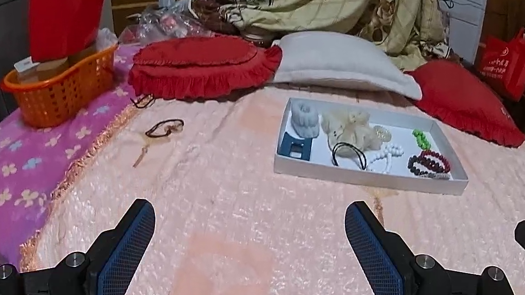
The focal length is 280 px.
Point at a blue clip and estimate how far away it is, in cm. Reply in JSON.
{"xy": [302, 146], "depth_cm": 44.5}
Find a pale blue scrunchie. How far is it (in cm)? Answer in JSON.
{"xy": [304, 117], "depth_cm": 47.9}
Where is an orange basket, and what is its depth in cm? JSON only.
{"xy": [52, 101], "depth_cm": 48.4}
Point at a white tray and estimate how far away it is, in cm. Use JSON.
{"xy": [401, 123], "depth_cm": 54.0}
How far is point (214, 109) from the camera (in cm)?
58.0
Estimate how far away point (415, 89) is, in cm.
59.2
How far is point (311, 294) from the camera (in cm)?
25.3
